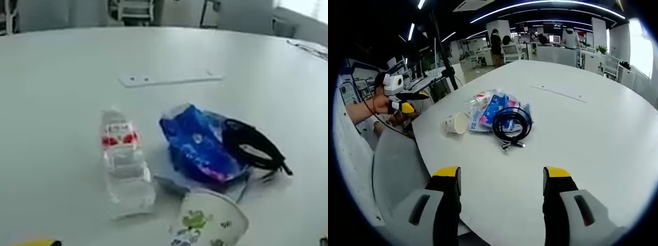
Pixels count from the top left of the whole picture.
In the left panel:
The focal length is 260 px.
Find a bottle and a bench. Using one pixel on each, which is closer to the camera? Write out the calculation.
Bottle: at (122, 161), depth ≈ 28.9 cm
Bench: at (24, 106), depth ≈ 42.3 cm
Depths: 28.9 < 42.3
Closer to the camera: bottle
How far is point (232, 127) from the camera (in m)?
0.43
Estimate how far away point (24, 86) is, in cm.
49.0
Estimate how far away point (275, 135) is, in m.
0.50
